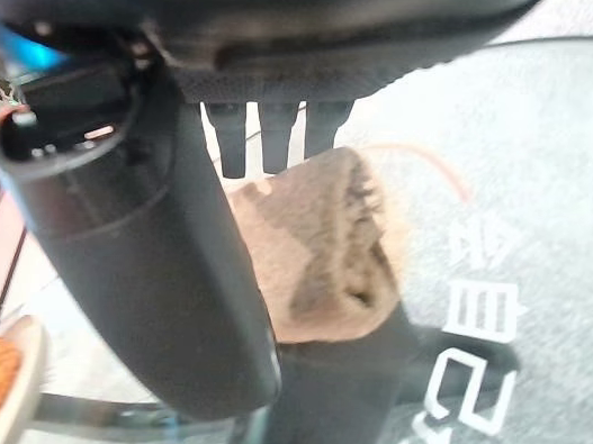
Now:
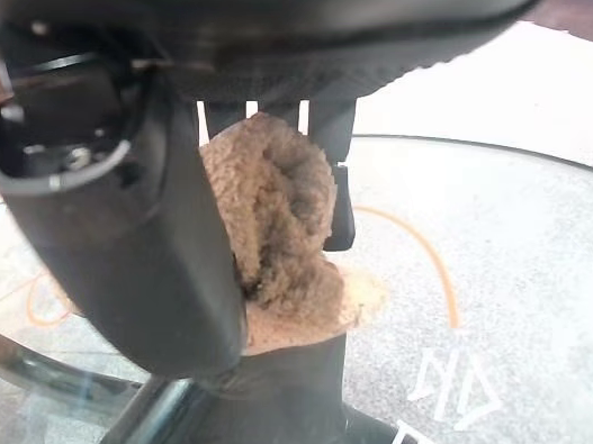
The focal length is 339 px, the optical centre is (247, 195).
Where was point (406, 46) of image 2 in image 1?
on the gripper
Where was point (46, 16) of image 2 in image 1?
on the gripper
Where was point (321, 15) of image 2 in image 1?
on the gripper
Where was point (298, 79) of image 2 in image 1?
on the gripper
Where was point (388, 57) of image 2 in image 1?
on the gripper
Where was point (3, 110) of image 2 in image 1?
on the gripper
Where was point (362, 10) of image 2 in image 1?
on the gripper
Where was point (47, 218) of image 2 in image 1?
on the gripper
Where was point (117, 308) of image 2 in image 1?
on the gripper
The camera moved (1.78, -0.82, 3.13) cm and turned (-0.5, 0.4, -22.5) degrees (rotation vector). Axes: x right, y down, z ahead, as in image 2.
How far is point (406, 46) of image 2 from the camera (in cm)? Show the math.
Same point in image 1: it moves with the camera, so can't triangulate
Estimated depth ~ 5.4 cm
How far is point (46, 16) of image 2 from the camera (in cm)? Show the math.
Same point in image 1: it moves with the camera, so can't triangulate
Estimated depth ~ 4.7 cm
